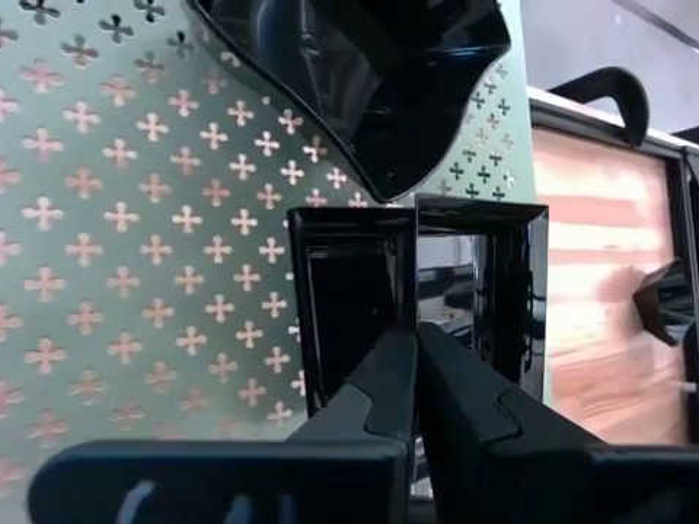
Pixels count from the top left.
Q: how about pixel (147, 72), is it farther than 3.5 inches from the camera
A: Yes
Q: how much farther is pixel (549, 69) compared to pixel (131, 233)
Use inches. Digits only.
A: 74.4
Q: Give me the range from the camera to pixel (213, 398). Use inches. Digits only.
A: 5.0
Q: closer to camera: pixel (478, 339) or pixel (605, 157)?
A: pixel (478, 339)
